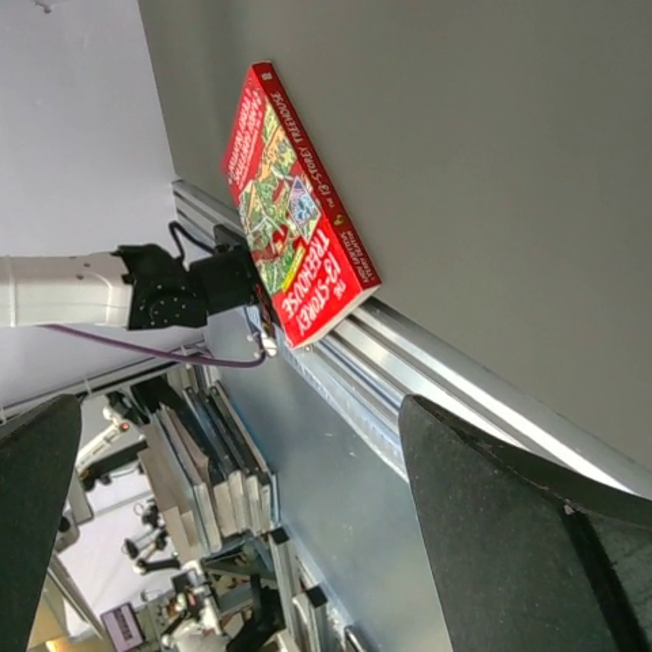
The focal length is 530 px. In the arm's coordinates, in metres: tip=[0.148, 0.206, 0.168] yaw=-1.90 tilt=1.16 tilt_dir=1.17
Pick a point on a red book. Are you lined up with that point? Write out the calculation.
Red book: pixel (296, 218)
Going straight down, the gripper lands at: (636, 262)
Error right in the picture ≈ -0.223 m
Error up in the picture ≈ -0.116 m (measured parallel to the ground, though from here the point appears above the landing spot)
Picture right, in the arm's axes = (cos(yaw), sin(yaw)) = (cos(-1.90), sin(-1.90)) = (-0.323, -0.946)
Picture up, in the arm's axes = (-sin(yaw), cos(yaw)) = (0.946, -0.323)
Move = error right · picture right + error up · picture up = -0.223 · (-0.323, -0.946) + (-0.116) · (0.946, -0.323) = (-0.038, 0.248) m
New position = tip + move = (0.148, 0.206) + (-0.038, 0.248) = (0.110, 0.454) m
Distance to move = √((-0.038)² + 0.248²) = 0.251 m
Lined up (within 0.02 m)? 0.251 ≥ 0.02, so no
